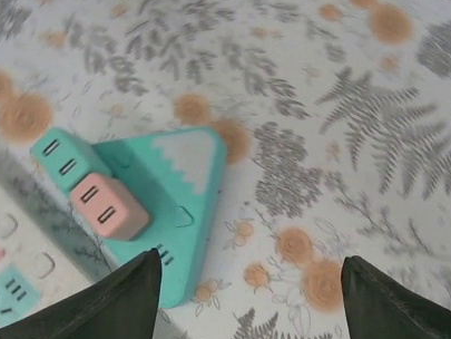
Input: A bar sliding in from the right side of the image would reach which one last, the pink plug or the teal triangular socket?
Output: the pink plug
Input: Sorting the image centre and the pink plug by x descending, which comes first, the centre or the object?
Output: the centre
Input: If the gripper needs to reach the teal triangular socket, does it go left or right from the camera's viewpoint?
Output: left
